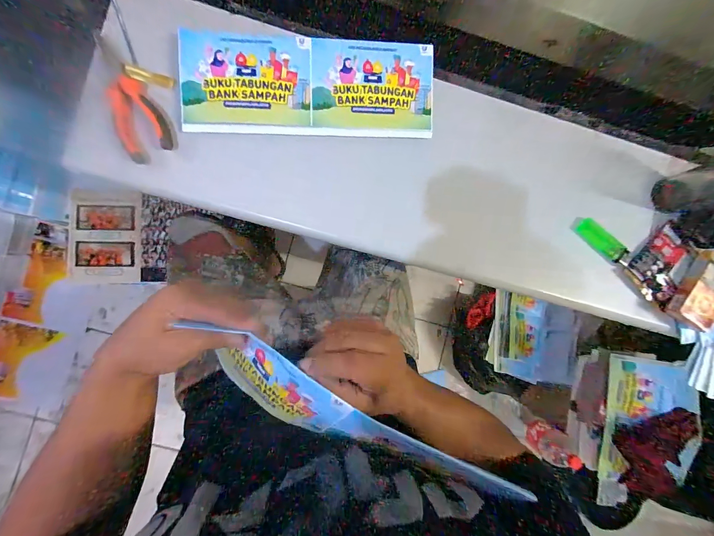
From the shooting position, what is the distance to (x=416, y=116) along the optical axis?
15.39 inches

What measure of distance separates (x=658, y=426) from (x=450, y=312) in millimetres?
556

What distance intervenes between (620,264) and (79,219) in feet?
4.55

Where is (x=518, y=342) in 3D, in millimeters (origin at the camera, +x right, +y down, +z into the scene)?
(508, 234, 955)

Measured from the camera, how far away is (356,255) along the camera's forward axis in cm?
51.2

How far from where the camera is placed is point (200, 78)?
0.36 meters

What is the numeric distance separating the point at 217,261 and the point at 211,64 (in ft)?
0.94

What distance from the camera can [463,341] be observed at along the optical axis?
40.27 inches

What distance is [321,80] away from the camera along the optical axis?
0.38 m

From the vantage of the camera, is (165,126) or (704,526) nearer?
(165,126)

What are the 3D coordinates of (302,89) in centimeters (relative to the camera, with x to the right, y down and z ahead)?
(-6.7, -22.0, 37.5)

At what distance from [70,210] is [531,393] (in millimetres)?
1567

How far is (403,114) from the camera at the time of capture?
0.39 metres

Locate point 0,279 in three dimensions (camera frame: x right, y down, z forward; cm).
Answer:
(-107.3, 3.6, 91.5)

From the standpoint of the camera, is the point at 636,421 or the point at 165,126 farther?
the point at 636,421

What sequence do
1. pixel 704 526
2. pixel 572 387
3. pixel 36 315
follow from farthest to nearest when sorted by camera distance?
pixel 704 526, pixel 36 315, pixel 572 387

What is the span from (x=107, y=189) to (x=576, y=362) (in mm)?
1535

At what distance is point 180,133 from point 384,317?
0.37m

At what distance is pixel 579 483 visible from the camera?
0.85 m

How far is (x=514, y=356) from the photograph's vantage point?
0.94 m

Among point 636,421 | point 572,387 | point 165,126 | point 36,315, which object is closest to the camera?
point 165,126

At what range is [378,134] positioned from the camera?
0.39 meters

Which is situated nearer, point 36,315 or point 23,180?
point 23,180
